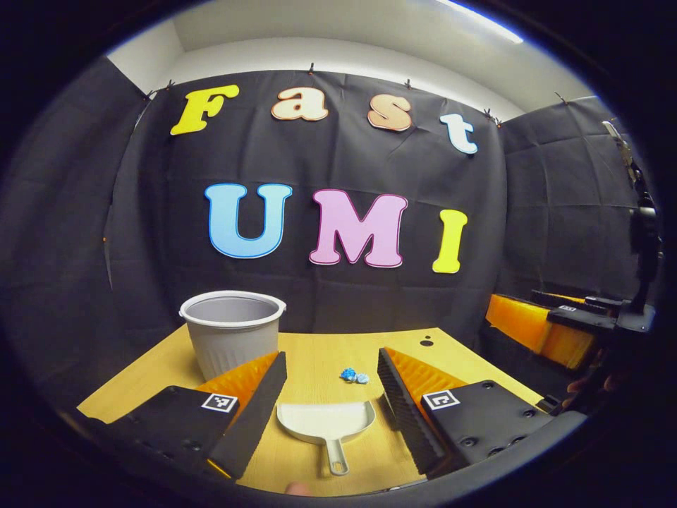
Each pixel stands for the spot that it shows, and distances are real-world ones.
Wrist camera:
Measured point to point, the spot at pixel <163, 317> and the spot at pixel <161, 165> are 683 mm apart.
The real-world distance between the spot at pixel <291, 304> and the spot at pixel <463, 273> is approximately 689 mm.
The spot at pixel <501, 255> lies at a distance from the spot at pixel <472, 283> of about 225 mm.
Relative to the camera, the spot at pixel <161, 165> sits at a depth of 599 mm.
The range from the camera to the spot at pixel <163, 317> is 665 mm.
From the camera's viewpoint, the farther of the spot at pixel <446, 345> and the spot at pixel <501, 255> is the spot at pixel <501, 255>.
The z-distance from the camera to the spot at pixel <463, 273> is 822 mm.
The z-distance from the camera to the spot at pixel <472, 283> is 832 mm.
